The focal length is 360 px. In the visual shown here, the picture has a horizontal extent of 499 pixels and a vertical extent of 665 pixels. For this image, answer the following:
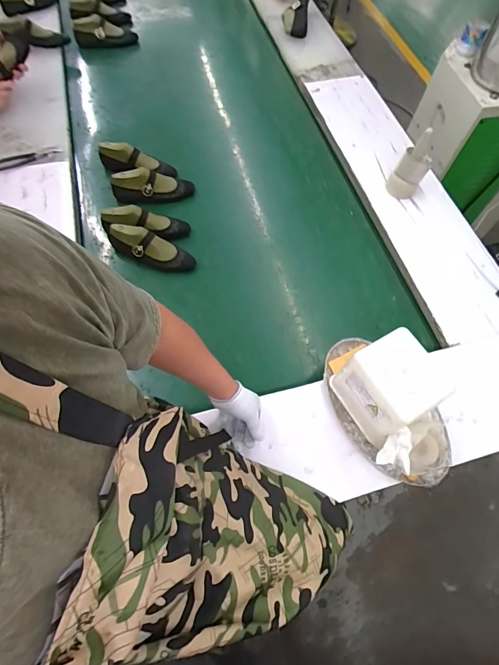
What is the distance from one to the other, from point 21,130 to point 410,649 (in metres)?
2.131

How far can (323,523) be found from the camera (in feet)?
2.132

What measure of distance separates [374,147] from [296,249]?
493mm

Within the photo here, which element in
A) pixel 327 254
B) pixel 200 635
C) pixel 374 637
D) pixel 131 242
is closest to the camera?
pixel 200 635

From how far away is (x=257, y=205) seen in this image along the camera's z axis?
1105 millimetres

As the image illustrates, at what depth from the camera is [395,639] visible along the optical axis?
1.193 meters

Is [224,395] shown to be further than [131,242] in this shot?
No

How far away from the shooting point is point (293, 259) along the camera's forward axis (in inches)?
40.36

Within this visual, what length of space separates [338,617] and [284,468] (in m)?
0.907

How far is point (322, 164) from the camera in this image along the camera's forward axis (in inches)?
46.63

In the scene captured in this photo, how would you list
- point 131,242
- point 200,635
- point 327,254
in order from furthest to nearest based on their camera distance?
point 327,254 → point 131,242 → point 200,635

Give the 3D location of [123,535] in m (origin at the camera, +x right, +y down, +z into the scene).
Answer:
(-0.102, 0.164, 0.287)

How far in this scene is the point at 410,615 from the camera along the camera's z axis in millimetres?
1202

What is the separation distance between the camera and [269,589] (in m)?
0.572

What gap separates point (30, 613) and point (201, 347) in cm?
40.0

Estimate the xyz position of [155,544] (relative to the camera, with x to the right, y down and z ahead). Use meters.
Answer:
(-0.088, 0.199, 0.333)

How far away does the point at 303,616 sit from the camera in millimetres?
1243

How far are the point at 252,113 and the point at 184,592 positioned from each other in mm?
1459

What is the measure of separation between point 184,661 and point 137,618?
0.287m

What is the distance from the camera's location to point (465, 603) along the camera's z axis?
1.258 meters

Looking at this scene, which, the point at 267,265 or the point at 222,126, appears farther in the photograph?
the point at 222,126

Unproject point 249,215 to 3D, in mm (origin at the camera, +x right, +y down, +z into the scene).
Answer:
(1, -361, 1094)
